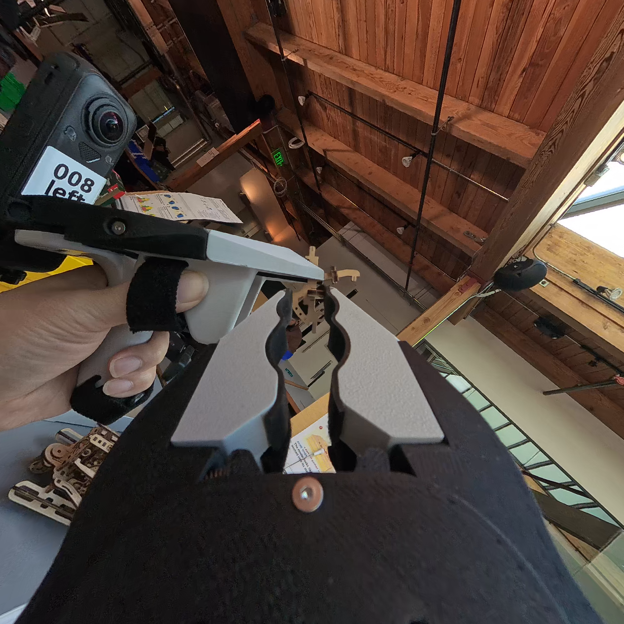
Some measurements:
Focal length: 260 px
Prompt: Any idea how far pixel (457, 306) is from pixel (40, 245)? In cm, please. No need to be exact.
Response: roughly 323 centimeters

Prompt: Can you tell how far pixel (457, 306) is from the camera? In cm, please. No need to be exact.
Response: roughly 286 centimeters

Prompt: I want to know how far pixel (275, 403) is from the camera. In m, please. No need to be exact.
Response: roughly 0.07 meters

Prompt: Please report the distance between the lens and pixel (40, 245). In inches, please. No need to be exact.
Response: roughly 5 inches

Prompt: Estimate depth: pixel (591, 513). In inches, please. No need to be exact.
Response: roughly 121 inches

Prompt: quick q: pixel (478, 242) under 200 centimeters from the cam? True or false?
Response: false

